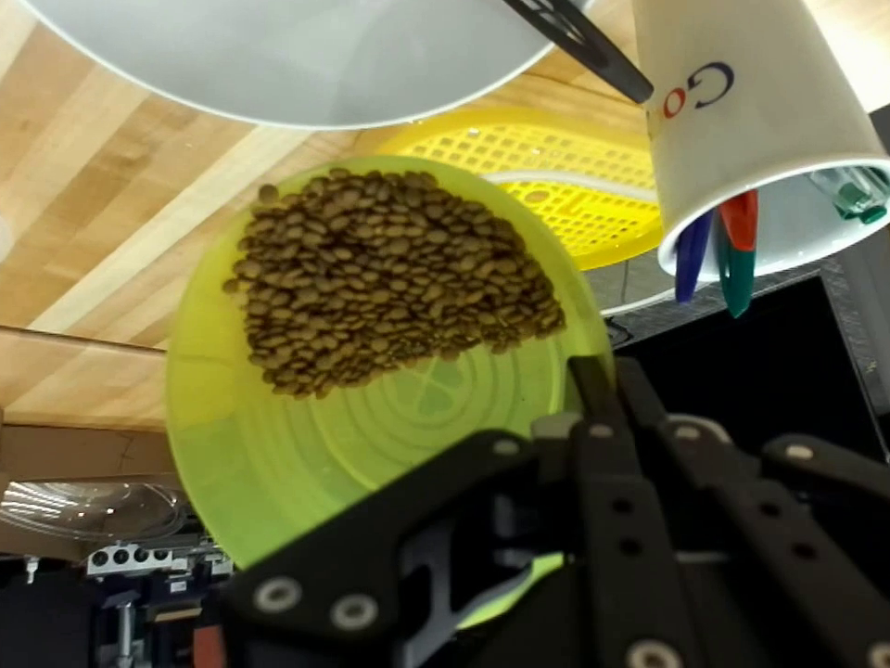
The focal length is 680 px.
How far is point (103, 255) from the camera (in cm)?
46.0
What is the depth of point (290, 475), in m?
0.199
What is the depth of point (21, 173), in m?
0.365
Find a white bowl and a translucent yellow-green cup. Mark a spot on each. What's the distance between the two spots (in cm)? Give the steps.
White bowl: at (298, 63), depth: about 25.0 cm
Translucent yellow-green cup: at (283, 457), depth: about 19.9 cm
Gap across the image: about 13.6 cm
Depth gap = 25.0 - 19.9 = 5.1 cm
Straight-line distance = sqrt(gap across the image^2 + depth gap^2) = sqrt(13.6^2 + 5.1^2) = 14.5 cm
